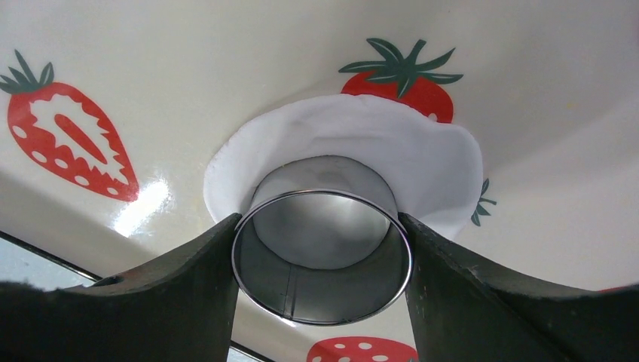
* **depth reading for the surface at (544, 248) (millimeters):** 158
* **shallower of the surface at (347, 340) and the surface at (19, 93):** surface at (19, 93)
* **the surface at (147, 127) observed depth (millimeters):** 136
